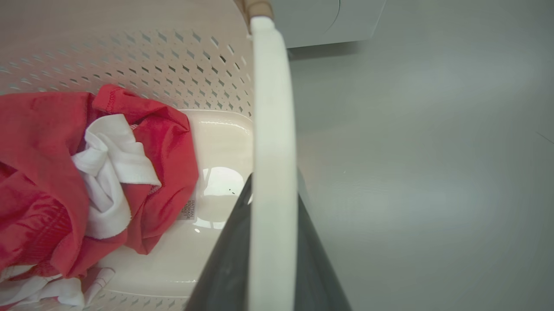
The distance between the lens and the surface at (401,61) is 9 inches.
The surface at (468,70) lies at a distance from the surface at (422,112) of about 3 inches.
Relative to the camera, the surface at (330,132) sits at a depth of 9 inches.
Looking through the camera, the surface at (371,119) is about 9 inches away.
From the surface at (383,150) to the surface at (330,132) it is 2 inches.
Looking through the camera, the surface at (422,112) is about 9 inches away.
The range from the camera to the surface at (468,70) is 9 inches.
